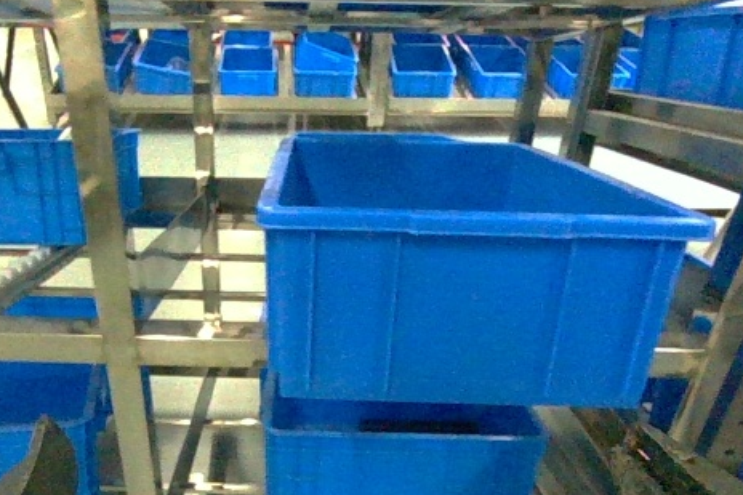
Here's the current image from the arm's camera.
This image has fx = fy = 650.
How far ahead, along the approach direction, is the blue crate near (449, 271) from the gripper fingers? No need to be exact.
38 centimetres
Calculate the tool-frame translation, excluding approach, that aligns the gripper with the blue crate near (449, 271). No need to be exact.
12 centimetres right; 16 centimetres down
